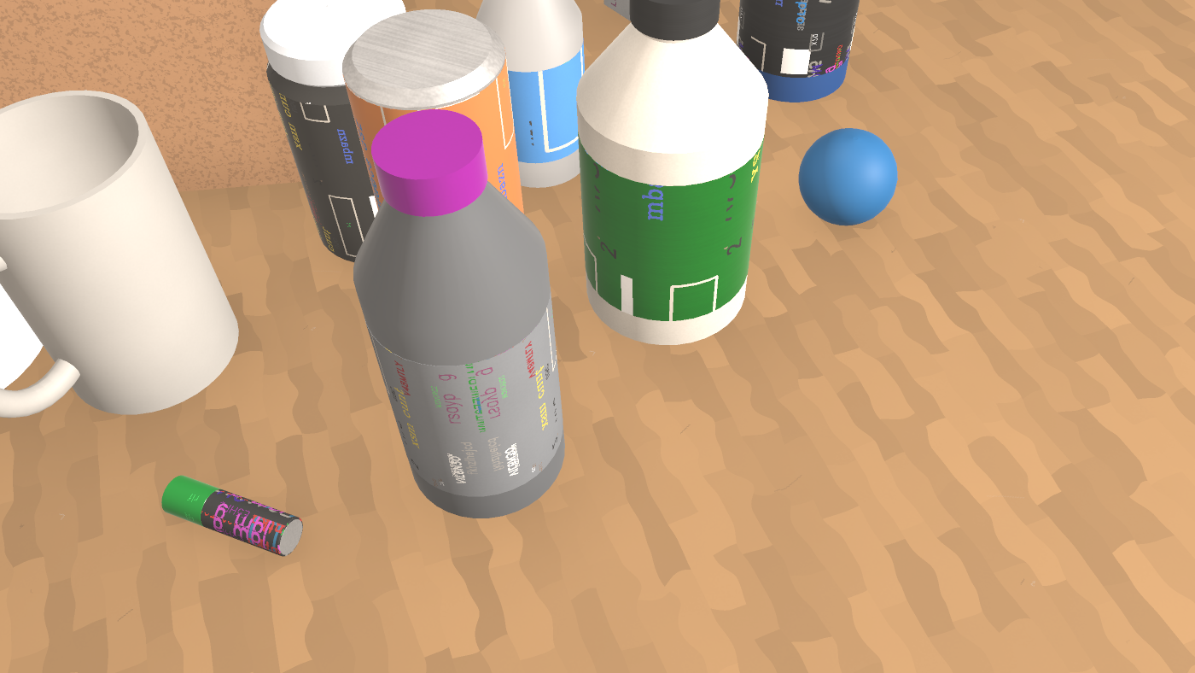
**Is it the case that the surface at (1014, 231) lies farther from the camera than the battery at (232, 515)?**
yes

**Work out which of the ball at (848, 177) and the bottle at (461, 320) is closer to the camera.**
bottle

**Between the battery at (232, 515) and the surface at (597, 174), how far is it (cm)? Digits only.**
17.6

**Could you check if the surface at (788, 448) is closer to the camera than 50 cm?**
yes

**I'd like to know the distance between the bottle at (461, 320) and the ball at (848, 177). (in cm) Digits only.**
21.2

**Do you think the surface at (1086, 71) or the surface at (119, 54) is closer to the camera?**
surface at (119, 54)

